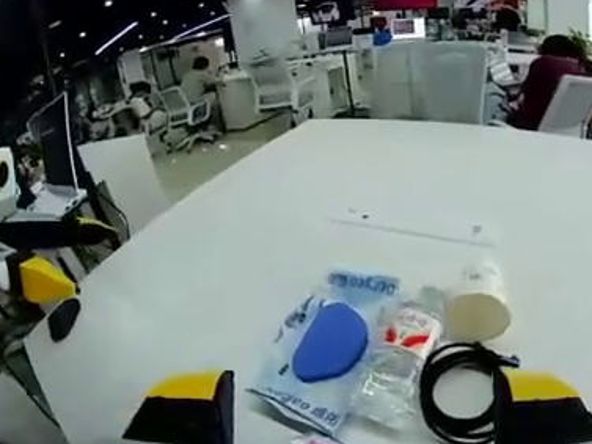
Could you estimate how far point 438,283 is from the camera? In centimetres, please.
42.4 centimetres
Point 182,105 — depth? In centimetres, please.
404.0 centimetres
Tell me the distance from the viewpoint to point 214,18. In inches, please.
216.2 inches
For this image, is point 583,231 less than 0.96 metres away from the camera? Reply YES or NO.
YES
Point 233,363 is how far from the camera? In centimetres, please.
39.3 centimetres
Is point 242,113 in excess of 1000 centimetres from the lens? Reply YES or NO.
NO
